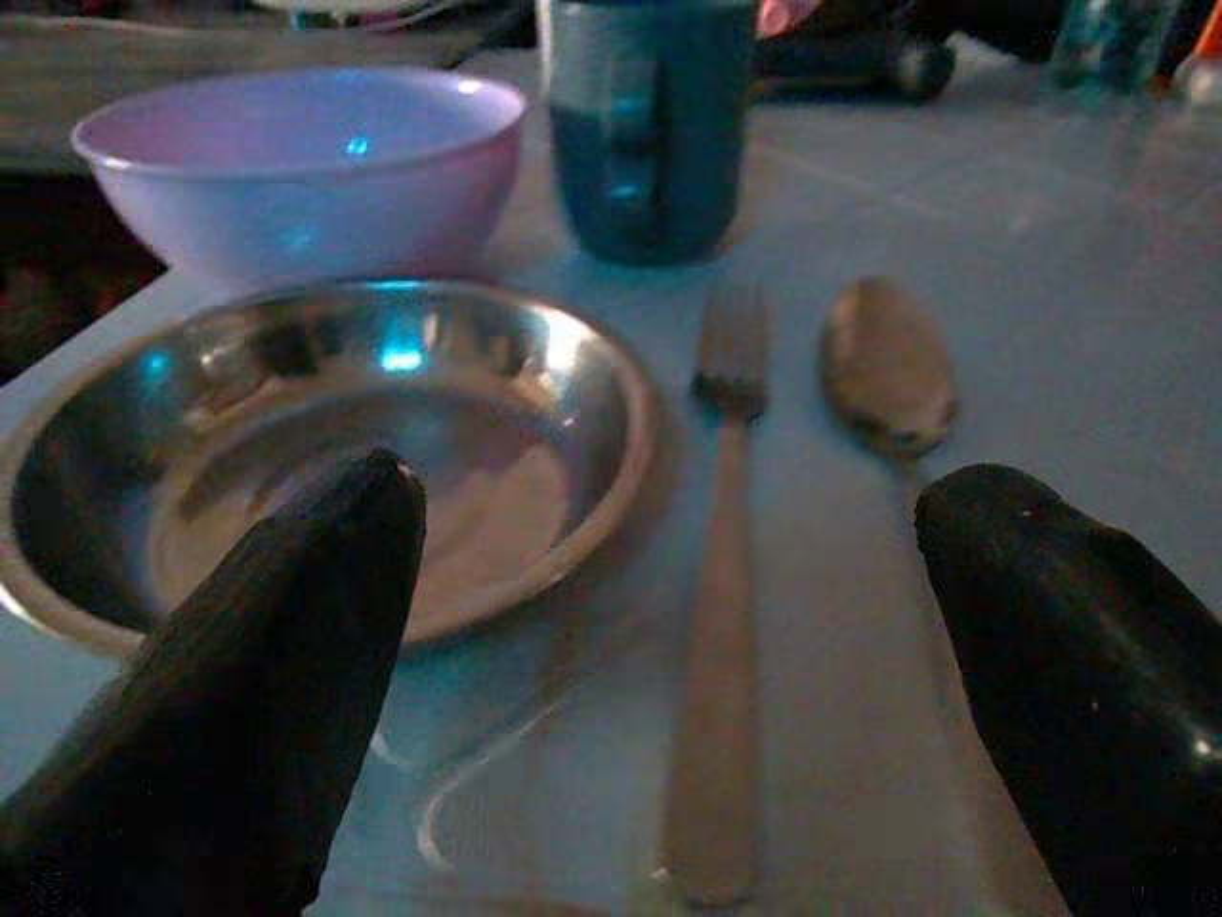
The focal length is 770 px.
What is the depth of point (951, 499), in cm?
9.1
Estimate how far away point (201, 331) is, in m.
0.203
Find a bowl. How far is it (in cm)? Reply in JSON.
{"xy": [277, 190], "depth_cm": 20.6}
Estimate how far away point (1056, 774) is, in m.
0.070
